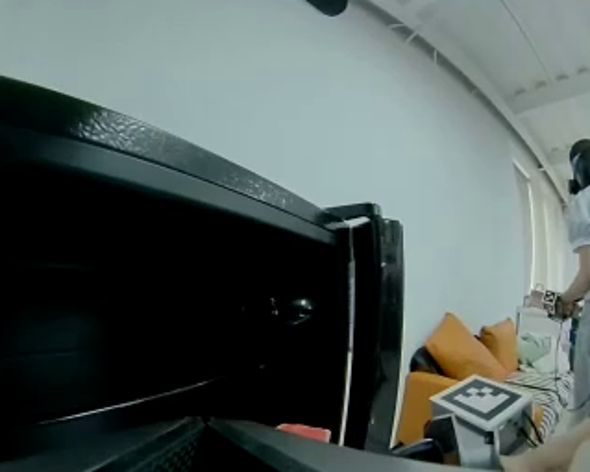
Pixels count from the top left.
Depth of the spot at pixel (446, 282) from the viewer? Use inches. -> Maybe 68.9in.
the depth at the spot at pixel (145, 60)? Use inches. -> Approximately 29.5in.
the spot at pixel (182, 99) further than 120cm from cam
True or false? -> False.
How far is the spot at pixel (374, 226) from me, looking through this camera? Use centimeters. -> It's roughly 28.9cm from the lens.
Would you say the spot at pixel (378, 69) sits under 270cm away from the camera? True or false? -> True.
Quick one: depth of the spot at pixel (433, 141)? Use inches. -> It's about 71.3in away.
